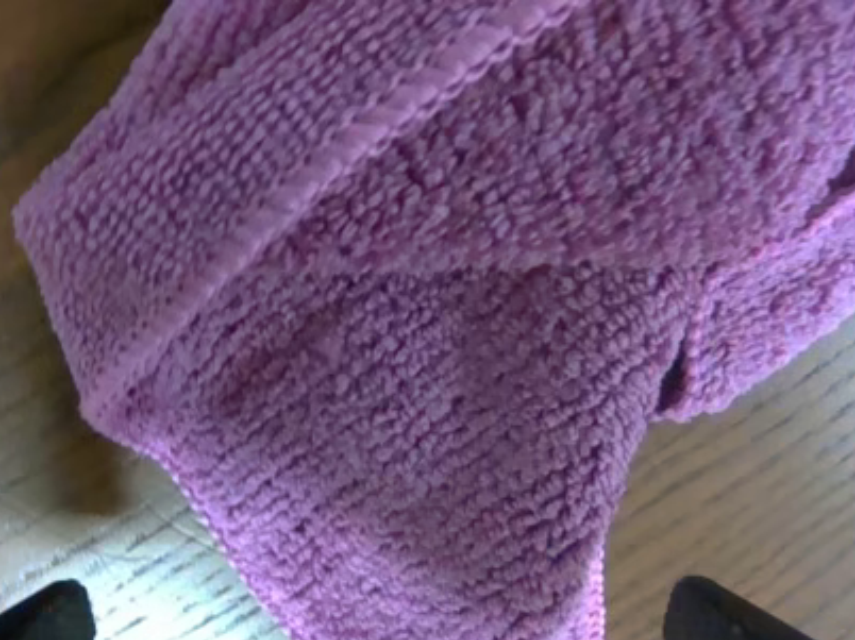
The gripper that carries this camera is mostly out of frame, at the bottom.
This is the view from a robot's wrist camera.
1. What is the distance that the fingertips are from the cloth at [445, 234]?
The distance from the fingertips to the cloth is 55 mm.
